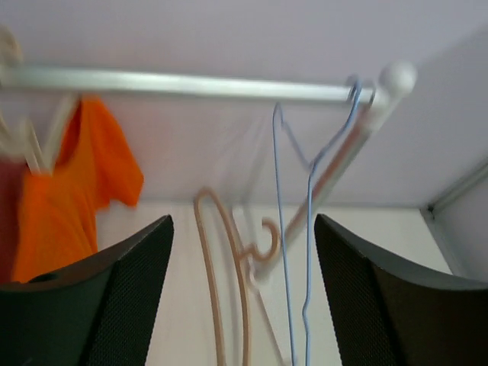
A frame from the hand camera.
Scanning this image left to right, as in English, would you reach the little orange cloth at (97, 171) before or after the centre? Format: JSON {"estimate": "before"}
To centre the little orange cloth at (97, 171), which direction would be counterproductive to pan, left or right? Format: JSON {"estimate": "right"}
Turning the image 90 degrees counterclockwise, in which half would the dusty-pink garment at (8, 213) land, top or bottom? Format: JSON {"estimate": "bottom"}
